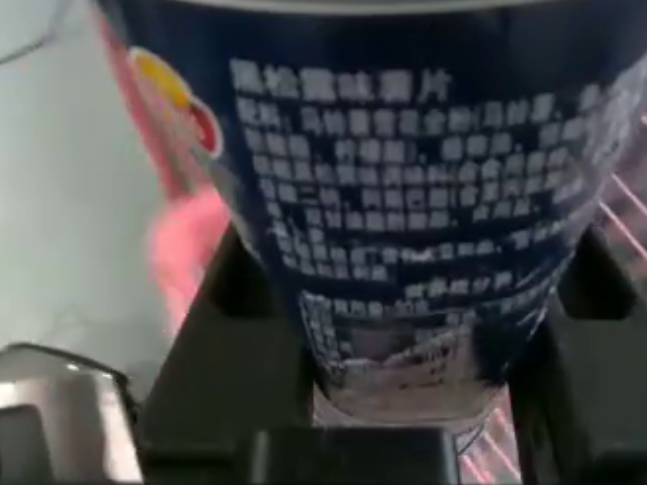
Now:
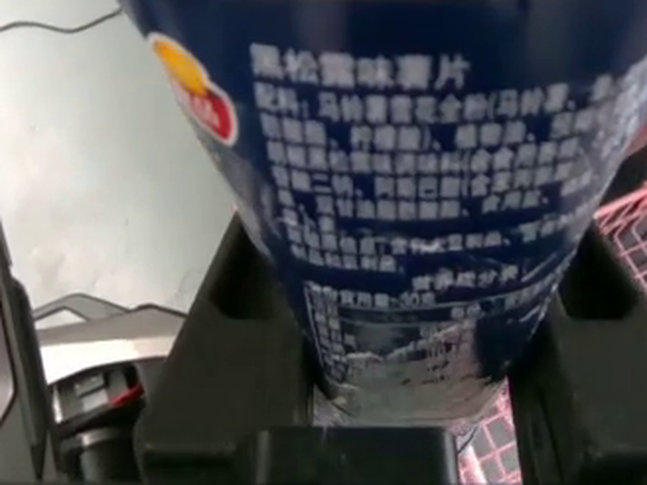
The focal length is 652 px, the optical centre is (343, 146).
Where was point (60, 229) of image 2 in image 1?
out of view
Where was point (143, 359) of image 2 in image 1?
[2, 408]
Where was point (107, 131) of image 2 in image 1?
[22, 164]
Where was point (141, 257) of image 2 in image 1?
[47, 299]
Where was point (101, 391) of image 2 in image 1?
out of view
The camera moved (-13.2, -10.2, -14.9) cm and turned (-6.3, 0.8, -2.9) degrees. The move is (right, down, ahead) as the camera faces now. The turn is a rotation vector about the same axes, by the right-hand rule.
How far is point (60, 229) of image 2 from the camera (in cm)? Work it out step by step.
Same point in image 1: out of view, so can't triangulate
Depth by eye ≈ 131.0 cm
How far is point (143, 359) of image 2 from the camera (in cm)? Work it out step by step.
Same point in image 1: (2, 408)
Lens distortion: small
Corrected for the turn = (2, 408) rotated by (6.3, -0.8, 2.9) degrees = (-8, 313)
Shift in x = -8 - 143 = -151 px
Pixels from centre = -8 - 343 = -351 px
Depth = (focal length × move right - pixels from centre × move ahead) / shift = (652 × (-13.2) - (-351) × (-14.9)) / (-151) = (-8606.4 - 5229.9) / (-151) = -13836.3 / (-151) = 91.6 cm
